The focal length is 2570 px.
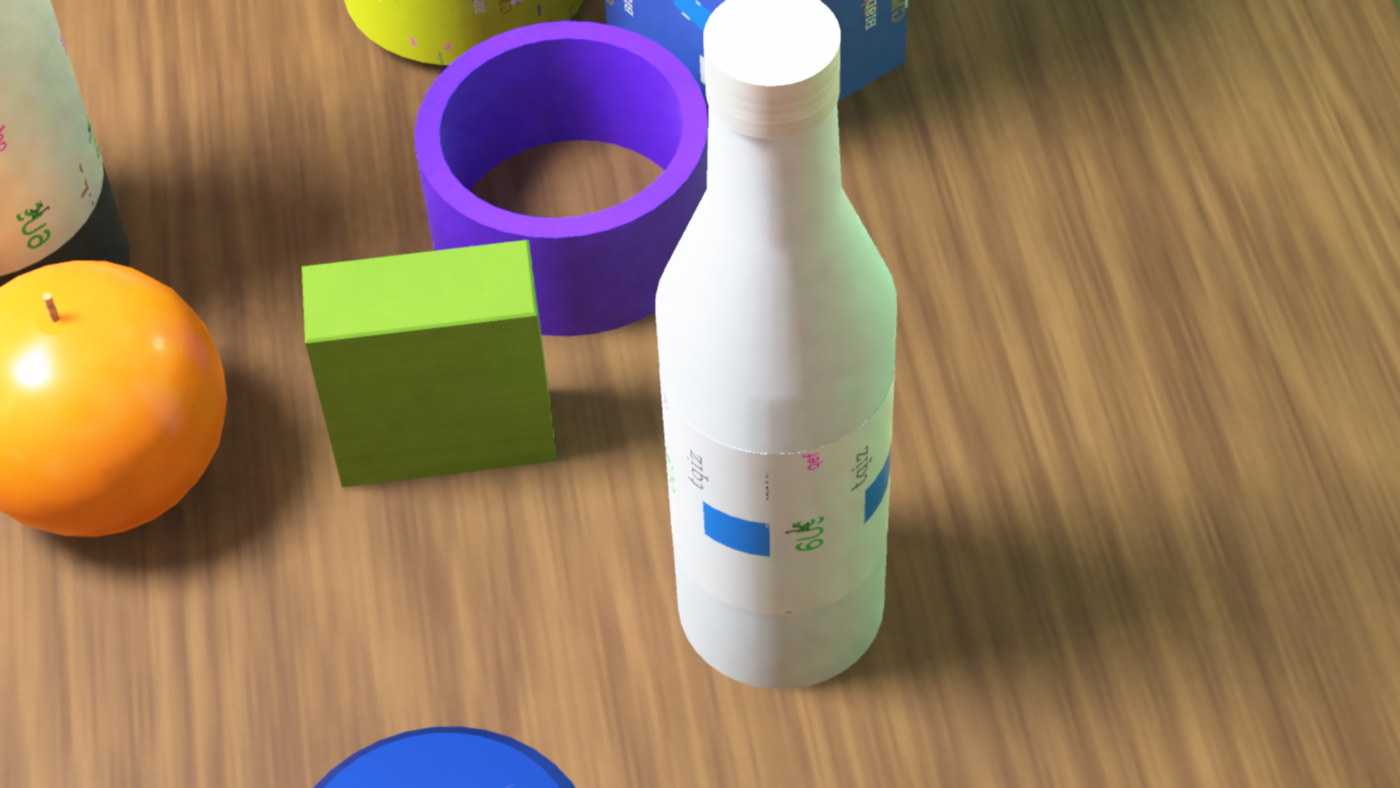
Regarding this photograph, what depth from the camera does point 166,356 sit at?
72.9 centimetres

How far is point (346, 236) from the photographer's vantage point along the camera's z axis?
83.8 cm

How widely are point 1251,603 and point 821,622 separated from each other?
131 millimetres

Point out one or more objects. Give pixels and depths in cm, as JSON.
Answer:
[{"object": "box", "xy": [429, 362], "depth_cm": 73.4}, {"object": "bottle", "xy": [777, 367], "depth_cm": 61.6}]

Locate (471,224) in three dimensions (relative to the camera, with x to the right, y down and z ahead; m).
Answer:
(-0.069, -0.051, 0.780)

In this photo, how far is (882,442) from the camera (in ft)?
2.174

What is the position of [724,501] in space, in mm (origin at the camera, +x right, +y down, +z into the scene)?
(6, 28, 662)

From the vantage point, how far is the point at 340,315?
725mm

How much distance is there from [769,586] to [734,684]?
0.181 ft

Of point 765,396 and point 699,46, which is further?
point 699,46

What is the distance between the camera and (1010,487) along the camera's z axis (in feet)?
2.526

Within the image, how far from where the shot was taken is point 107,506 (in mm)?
731

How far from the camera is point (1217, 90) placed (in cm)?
86.4

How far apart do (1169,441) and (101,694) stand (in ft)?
1.066

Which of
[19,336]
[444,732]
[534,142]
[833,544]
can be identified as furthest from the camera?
[534,142]

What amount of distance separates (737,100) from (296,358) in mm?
286

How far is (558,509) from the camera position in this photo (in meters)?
0.771

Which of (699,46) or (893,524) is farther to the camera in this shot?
(699,46)
